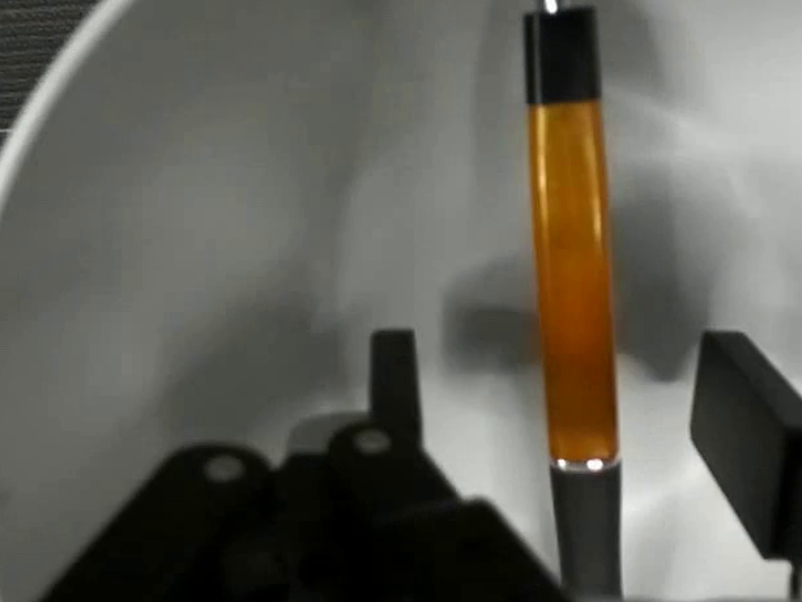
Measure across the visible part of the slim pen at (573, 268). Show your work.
Actual span: about 1.2 cm
Opposite edges: (535, 271), (610, 266)
Apparent span = sqrt((610 - 535)^2 + (271 - 266)^2) = 75 px
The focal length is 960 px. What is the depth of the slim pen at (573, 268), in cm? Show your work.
Distance = focal length * actual span / apparent span = 960 * 1.2 / 75 = 15.4 cm
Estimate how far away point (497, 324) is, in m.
0.181
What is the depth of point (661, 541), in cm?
19.0
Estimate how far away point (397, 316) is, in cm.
17.9
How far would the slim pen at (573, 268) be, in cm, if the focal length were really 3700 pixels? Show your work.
Distance = focal length * actual span / apparent span = 3700 * 1.2 / 75 = 59.2 cm
